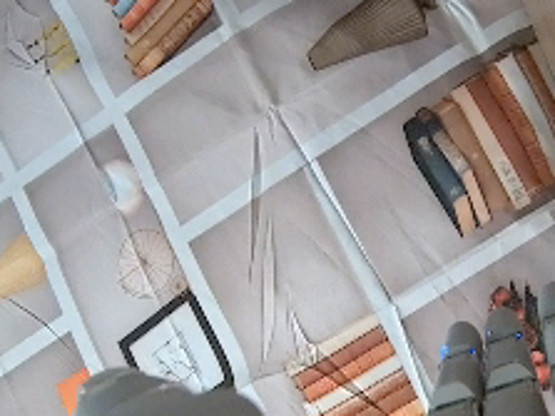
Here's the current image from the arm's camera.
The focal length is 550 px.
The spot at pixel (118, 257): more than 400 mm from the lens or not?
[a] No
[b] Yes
[b] Yes

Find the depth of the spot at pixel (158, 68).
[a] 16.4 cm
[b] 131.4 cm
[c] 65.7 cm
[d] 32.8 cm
[c] 65.7 cm

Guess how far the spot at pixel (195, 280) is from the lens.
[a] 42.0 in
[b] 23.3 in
[b] 23.3 in

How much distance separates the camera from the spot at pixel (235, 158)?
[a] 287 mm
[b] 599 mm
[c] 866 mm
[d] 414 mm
[b] 599 mm

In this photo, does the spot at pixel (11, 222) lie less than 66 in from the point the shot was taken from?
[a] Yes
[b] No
[a] Yes

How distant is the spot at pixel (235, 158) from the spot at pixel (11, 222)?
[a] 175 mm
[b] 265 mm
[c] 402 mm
[b] 265 mm

